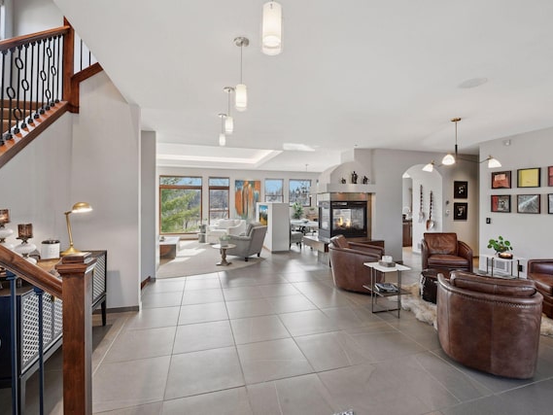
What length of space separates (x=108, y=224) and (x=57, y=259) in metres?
0.92

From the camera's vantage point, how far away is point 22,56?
460 centimetres

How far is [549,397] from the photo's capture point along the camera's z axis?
2210 mm

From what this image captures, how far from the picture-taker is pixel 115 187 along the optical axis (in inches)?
146

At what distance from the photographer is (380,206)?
22.6 ft

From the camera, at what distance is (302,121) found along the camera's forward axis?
469 cm

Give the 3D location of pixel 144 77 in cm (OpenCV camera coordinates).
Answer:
(-148, -146, 307)

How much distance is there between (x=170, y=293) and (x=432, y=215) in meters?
6.89

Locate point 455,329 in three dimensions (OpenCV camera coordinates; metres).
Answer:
(1.70, 1.16, 2.61)

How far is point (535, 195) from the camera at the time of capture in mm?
5234

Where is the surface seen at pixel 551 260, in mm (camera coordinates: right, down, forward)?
(4095, 796, 4092)

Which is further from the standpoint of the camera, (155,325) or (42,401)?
(155,325)

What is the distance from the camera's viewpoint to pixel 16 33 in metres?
4.63

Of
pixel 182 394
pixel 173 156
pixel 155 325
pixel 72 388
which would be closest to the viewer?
pixel 72 388

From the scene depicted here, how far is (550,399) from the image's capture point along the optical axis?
7.14 ft

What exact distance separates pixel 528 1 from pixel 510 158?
492cm

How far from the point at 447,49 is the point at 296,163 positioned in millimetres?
7738

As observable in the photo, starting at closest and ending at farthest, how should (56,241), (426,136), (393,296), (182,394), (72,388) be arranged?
1. (72,388)
2. (182,394)
3. (56,241)
4. (393,296)
5. (426,136)

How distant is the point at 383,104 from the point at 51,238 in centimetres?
462

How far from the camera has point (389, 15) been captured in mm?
2032

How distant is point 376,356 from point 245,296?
225 centimetres

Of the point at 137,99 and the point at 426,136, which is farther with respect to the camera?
the point at 426,136

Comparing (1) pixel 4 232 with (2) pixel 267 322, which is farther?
(2) pixel 267 322
